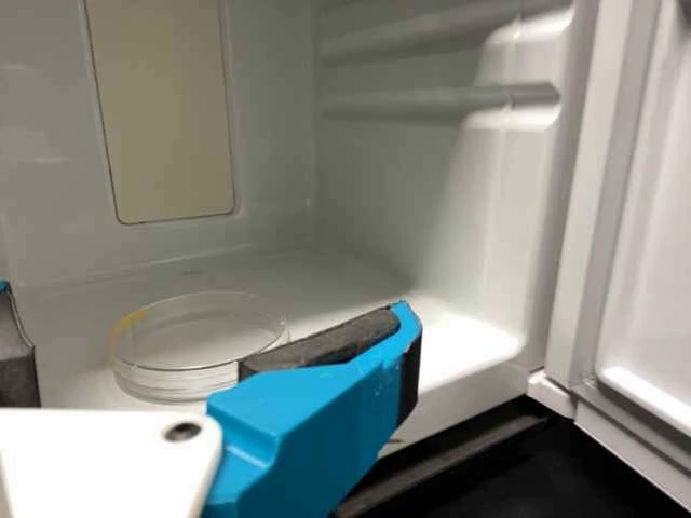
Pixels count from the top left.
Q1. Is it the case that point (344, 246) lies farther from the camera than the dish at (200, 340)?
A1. yes

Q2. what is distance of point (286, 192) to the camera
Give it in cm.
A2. Looks like 48 centimeters.

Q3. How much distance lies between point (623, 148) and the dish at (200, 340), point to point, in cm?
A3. It's about 25 centimeters.

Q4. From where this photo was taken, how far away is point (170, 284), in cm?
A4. Looks like 40 centimeters.

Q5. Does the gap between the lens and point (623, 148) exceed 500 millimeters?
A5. no

